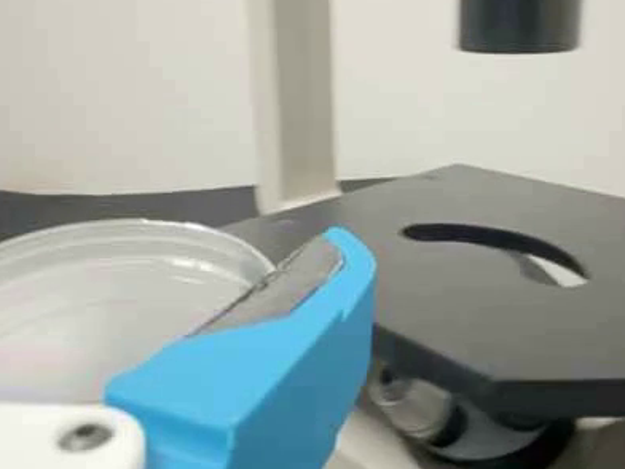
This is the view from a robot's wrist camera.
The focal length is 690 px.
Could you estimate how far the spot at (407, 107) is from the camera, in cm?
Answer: 112.0
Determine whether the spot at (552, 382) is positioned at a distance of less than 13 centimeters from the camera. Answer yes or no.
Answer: No
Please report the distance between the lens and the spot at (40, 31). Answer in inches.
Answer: 42.5
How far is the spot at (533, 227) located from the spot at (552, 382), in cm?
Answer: 12.4
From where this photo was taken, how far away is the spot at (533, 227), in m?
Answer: 0.297
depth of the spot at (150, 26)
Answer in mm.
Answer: 1083
